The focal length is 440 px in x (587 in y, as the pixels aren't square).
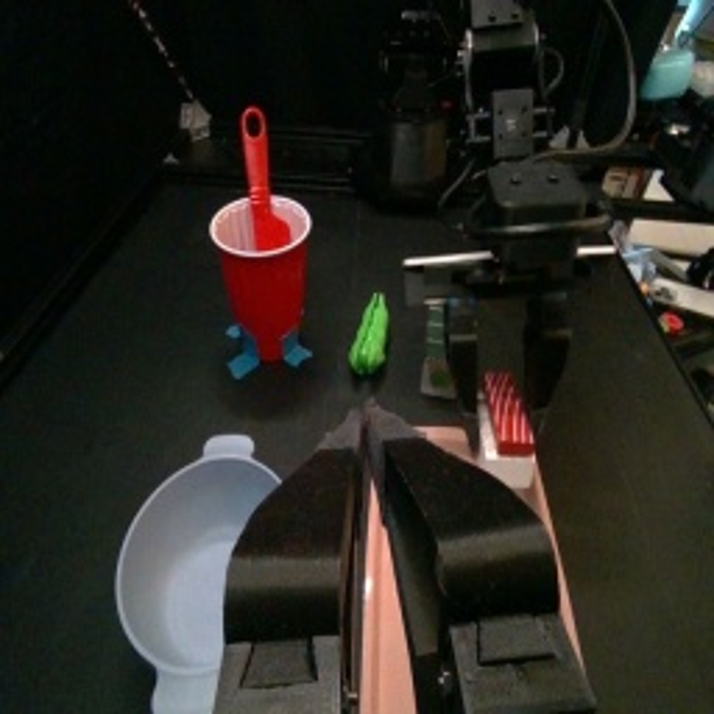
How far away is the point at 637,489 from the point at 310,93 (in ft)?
2.53

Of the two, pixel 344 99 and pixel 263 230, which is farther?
pixel 344 99

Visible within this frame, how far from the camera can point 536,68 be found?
339 mm

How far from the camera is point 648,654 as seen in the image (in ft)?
1.05

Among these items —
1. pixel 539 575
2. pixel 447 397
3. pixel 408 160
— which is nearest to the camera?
pixel 539 575

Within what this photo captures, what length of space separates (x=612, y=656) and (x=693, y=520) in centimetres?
14.3

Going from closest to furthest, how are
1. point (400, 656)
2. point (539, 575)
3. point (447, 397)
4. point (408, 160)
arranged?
point (539, 575)
point (400, 656)
point (447, 397)
point (408, 160)

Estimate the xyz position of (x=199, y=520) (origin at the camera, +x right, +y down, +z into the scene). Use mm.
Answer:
(-125, 95, 343)

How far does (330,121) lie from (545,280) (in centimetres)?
70.6

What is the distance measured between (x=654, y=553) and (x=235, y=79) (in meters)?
0.91

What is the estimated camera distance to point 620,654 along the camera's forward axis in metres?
0.32

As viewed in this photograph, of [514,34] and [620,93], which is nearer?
[514,34]

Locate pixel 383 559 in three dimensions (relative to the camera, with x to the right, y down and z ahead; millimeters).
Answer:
(20, 119, 348)

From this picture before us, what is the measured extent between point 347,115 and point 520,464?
0.72 m

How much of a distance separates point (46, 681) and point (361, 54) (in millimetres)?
841

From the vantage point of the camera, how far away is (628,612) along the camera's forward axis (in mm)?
338

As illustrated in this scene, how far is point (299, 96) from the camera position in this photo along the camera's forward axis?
0.88m

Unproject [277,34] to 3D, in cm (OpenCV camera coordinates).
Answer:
(-15.6, -47.1, 83.6)

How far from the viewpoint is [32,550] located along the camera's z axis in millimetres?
356

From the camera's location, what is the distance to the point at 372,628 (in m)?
0.32

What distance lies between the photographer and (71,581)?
0.34m

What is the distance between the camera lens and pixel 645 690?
12.02 inches
